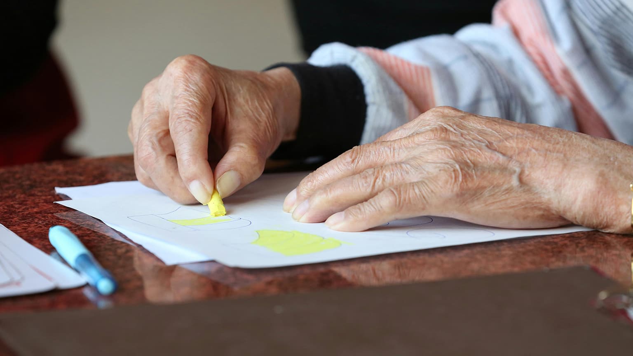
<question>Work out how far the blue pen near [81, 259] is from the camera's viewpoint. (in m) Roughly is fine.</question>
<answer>0.43m.</answer>
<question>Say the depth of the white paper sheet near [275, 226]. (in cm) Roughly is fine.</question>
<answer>51cm.</answer>
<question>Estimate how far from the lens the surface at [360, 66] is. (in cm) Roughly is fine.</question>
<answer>70cm.</answer>
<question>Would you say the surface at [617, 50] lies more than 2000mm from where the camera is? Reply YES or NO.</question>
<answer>NO.</answer>
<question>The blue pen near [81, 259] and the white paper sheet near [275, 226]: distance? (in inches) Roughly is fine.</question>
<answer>5in.</answer>
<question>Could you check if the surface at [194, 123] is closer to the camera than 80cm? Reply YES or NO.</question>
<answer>YES.</answer>
